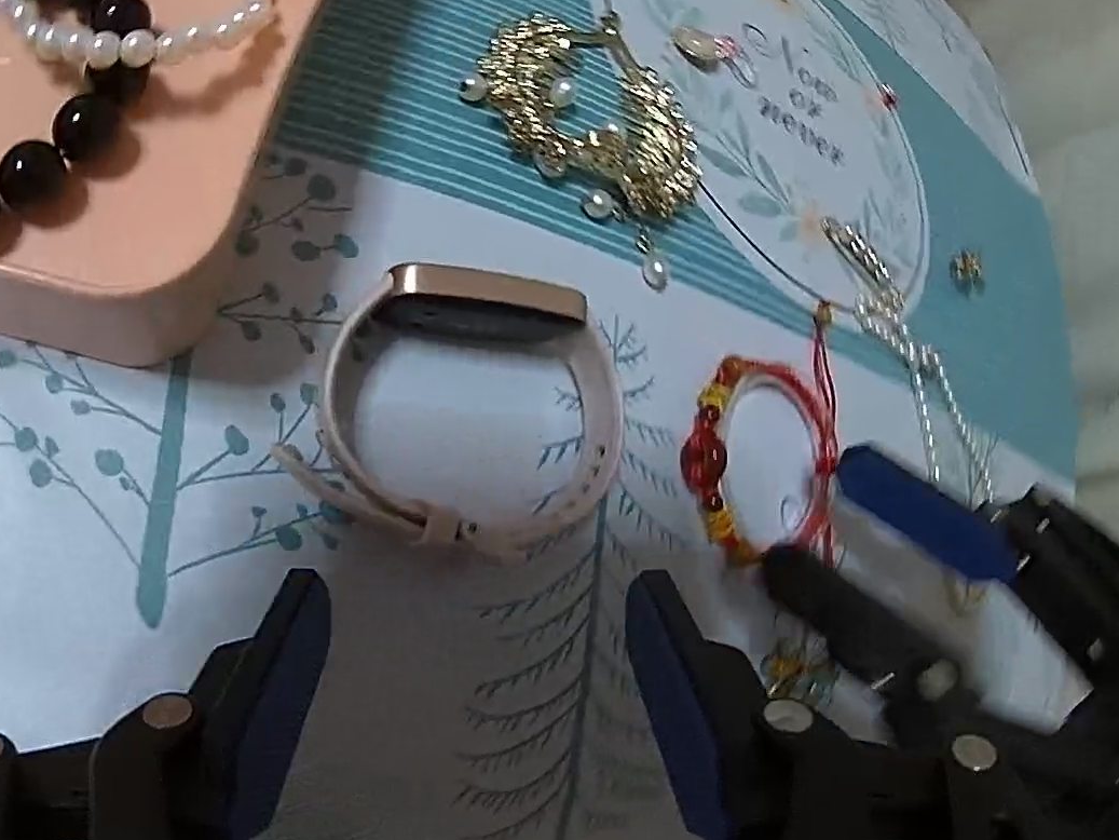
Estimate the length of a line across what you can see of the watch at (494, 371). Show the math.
Physical size ≈ 5.9 cm
Edge pixels: (402, 535), (546, 282)
Size in pixels = √((546 − 402)² + (535 − 282)²) = 291 px
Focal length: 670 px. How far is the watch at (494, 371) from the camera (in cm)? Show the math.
Depth = focal length × physical size ÷ size in pixels = 670 × 5.9 ÷ 291 = 13.6 cm
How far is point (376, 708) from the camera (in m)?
0.131
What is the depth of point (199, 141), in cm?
13.1
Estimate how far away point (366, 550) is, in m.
0.136
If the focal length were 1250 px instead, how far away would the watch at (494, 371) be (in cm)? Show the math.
Depth = focal length × physical size ÷ size in pixels = 1250 × 5.9 ÷ 291 = 25.3 cm
